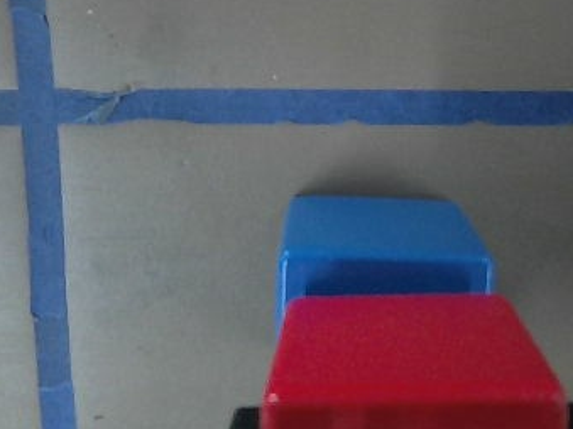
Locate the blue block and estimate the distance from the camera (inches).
(377, 245), 7.2 in
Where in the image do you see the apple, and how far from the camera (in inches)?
I don't see the apple anywhere in the frame.
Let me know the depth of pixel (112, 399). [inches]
9.6 in.
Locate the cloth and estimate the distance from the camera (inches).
I don't see any cloth in this image.
